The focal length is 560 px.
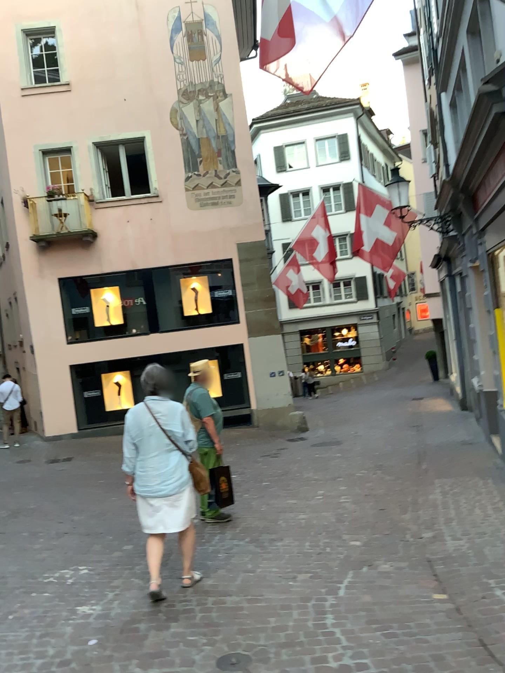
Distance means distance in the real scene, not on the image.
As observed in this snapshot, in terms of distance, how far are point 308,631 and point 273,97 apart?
400cm

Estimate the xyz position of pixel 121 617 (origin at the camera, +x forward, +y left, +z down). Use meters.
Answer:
(3.58, 0.83, 1.84)

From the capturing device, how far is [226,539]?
4875mm

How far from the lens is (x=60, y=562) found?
15.5 feet

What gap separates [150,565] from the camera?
388 cm

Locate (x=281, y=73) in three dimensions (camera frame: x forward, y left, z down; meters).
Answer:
(4.45, -0.24, -2.03)

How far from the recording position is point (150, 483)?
3.93 meters

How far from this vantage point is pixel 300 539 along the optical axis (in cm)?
484

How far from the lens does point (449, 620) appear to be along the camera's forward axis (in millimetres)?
3203

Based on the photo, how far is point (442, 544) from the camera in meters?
4.49

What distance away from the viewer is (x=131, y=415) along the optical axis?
3975 mm

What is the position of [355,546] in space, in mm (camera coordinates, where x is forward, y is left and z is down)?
(4598, -851, 1784)

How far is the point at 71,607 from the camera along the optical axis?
3799mm

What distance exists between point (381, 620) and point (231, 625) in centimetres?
88
